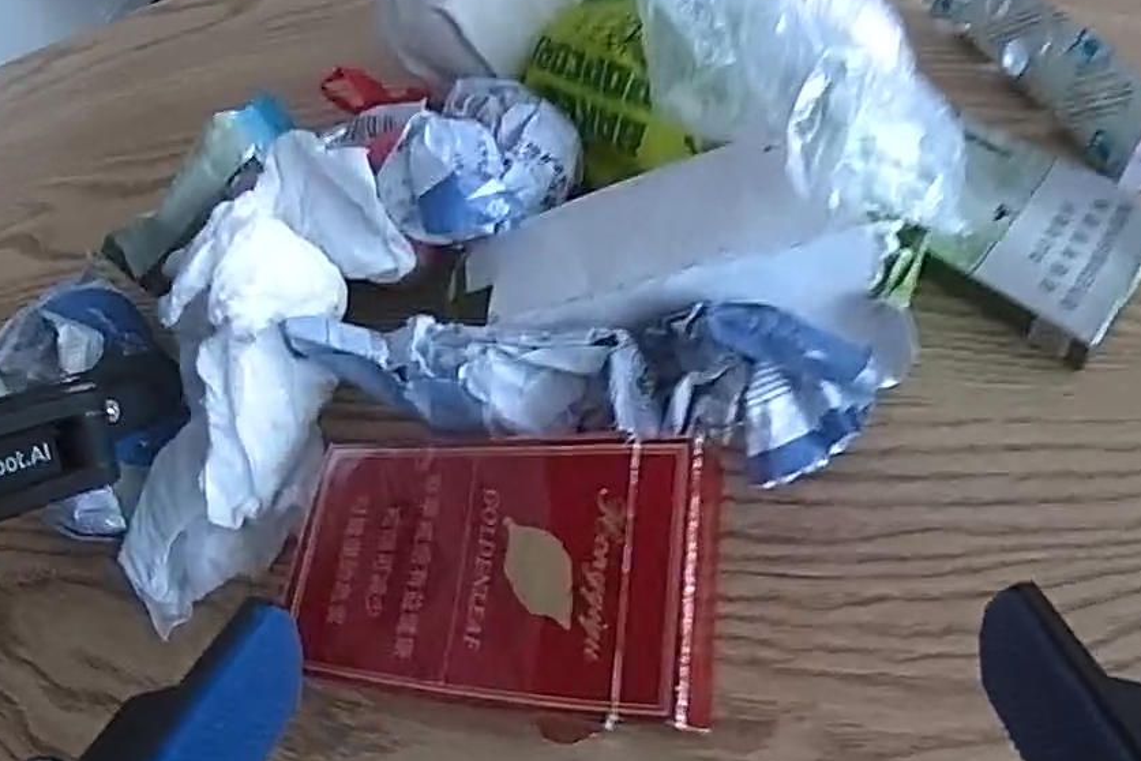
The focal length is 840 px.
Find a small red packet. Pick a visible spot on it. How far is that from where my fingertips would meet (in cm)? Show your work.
Where the fingertips would meet: pixel (649, 601), depth ≈ 12.9 cm
Small red packet: pixel (513, 570), depth ≈ 15.2 cm
Ahead = object depth − fingertip depth = 15.2 − 12.9 = 2.3 cm
Right of the fingertips ≈ -2.5 cm
Down from the fingertips ≈ 0.1 cm
Distance = √(ahead² + right² + down²) = √(2.3² + (-2.5)² + 0.1²) = 3.4 cm
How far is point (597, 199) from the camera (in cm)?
19.3
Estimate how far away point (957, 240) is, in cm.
19.8
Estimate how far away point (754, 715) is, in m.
0.155
